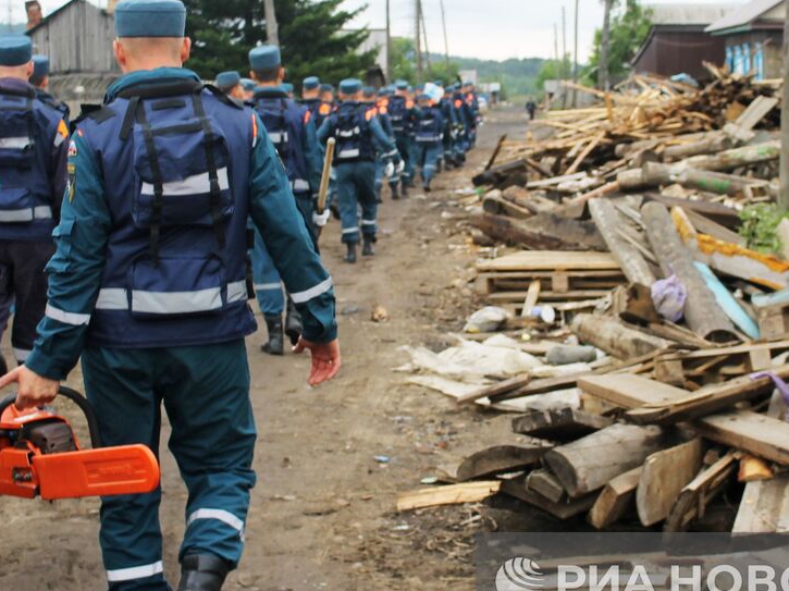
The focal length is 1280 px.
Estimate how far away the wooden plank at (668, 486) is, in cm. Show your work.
Opposite edges: (699, 437), (640, 522)
Real size ≈ 42.7 cm
Apparent size = √((699 − 640)² + (522 − 437)²) = 103 px
Depth = focal length × real size ÷ apparent size = 1280 × 42.7 ÷ 103 = 530.6 cm
